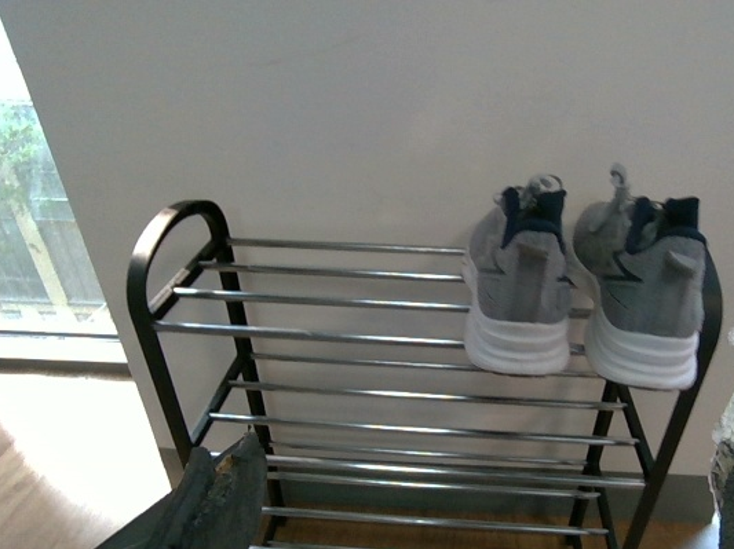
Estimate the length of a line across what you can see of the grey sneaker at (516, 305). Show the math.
True span ≈ 14.2 cm
Edges: (514, 188), (518, 374)
Span in the image = √((518 − 514)² + (374 − 188)²) = 186 px
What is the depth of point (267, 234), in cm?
57.4
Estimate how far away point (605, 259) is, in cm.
41.1
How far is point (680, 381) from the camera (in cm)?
37.0
